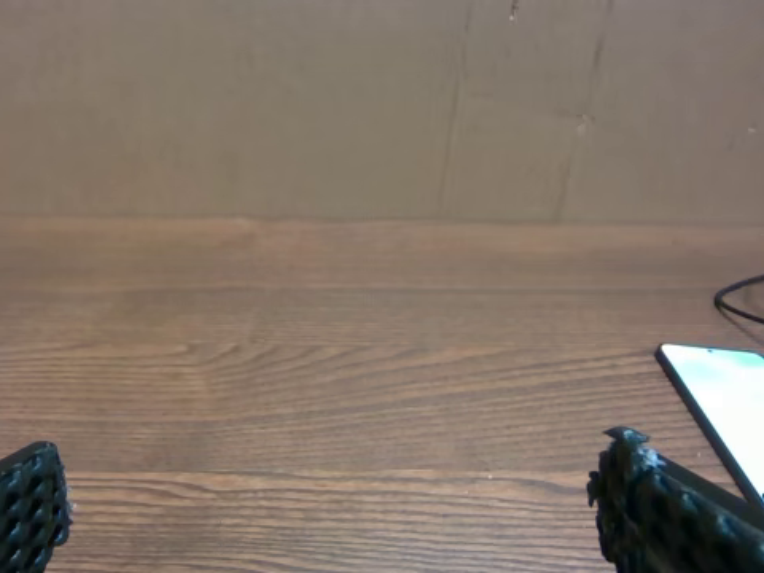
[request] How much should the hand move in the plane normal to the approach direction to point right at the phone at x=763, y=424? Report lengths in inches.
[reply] The in-plane displacement from the gripper axis to the phone at x=763, y=424 amounts to 11.3 inches to the right and 5.9 inches down.
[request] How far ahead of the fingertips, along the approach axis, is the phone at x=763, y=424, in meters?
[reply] Looks like 0.186 meters.
